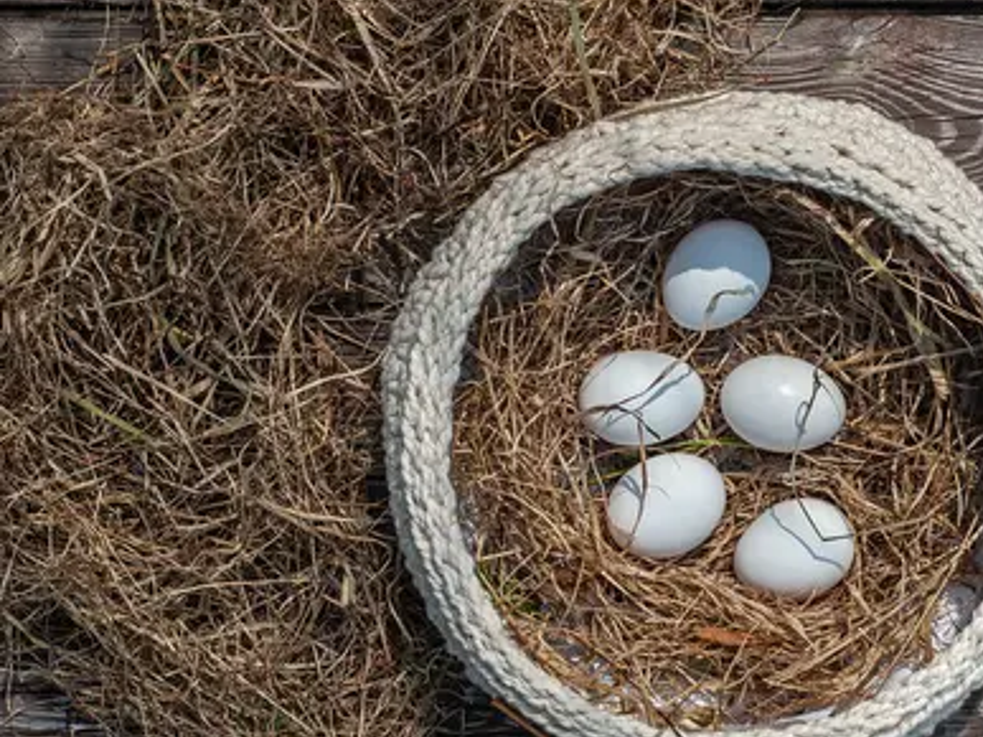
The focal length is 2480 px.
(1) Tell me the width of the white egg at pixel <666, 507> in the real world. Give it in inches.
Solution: 2 in
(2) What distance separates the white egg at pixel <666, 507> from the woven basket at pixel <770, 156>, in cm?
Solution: 17 cm
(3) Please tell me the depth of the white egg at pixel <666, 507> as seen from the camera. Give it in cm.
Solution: 112 cm
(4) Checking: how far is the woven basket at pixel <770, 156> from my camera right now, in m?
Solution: 1.05 m
